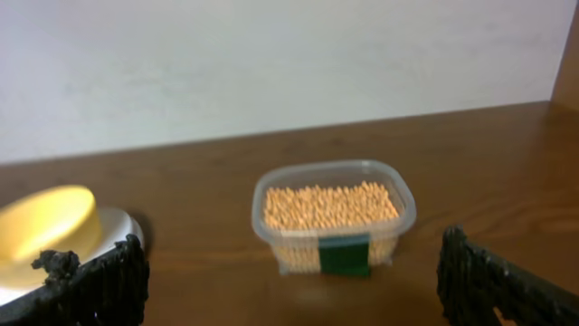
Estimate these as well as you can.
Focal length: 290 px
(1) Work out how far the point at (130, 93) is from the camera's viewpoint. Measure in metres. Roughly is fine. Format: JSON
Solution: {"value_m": 0.58}
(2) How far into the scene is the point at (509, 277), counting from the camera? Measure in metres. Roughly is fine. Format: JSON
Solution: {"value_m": 0.07}
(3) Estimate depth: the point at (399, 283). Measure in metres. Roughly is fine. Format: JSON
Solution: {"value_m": 0.28}
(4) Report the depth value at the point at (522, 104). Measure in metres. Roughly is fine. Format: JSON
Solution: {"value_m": 0.59}
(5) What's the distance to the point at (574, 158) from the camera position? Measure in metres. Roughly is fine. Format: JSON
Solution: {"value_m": 0.42}
